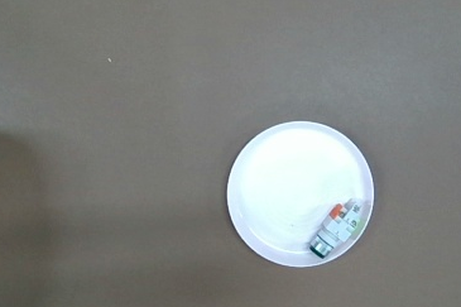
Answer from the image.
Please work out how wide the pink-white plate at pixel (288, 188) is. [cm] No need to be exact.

roughly 18 centimeters

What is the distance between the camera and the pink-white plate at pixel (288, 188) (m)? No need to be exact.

I'd estimate 0.63 meters.

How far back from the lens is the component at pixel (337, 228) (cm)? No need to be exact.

Depth: 61 centimeters.

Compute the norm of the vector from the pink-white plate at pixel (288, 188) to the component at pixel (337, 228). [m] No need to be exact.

Approximately 0.08 meters.

